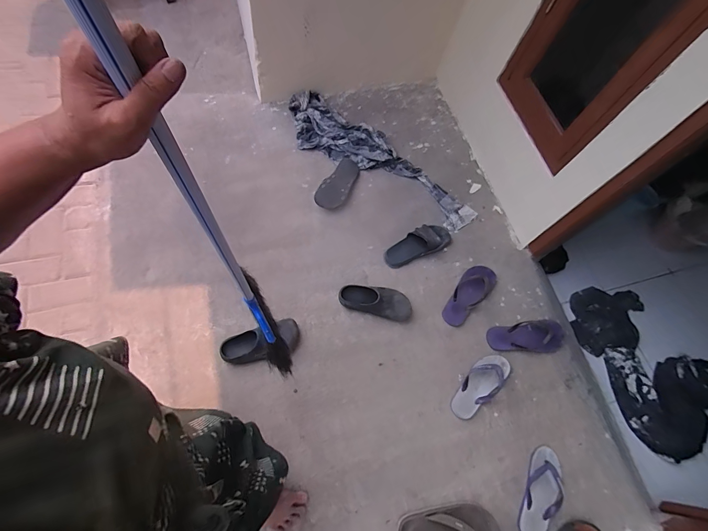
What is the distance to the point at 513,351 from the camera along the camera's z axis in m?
1.143

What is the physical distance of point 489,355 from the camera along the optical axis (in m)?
1.131

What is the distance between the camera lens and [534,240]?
1249 mm

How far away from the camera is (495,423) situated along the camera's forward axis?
1068mm

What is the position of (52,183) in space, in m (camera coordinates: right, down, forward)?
(-0.247, -0.068, 0.285)

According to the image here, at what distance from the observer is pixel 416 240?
49.83 inches

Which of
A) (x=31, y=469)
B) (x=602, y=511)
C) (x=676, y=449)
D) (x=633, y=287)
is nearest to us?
(x=31, y=469)

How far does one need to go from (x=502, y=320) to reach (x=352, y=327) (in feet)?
1.696

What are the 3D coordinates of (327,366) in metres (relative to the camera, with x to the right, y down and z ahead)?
(-0.087, 0.326, 1.118)

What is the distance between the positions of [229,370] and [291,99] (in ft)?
3.604

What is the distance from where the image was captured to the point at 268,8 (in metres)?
1.229

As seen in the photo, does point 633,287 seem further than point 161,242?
Yes

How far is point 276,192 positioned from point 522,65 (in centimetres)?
97.3

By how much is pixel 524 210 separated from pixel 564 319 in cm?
41.4

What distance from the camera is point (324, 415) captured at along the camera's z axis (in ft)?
3.503

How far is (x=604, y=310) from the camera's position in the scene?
1.377 m

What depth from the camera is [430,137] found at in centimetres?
149.5

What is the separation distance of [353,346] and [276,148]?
0.861 meters

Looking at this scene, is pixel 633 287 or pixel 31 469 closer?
pixel 31 469

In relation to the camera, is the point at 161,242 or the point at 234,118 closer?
the point at 161,242

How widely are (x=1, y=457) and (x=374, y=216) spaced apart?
1.226m

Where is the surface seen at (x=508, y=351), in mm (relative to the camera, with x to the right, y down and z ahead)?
(507, 283, 1143)

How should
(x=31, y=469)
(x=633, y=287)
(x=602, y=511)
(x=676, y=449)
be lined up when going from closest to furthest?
(x=31, y=469)
(x=602, y=511)
(x=676, y=449)
(x=633, y=287)
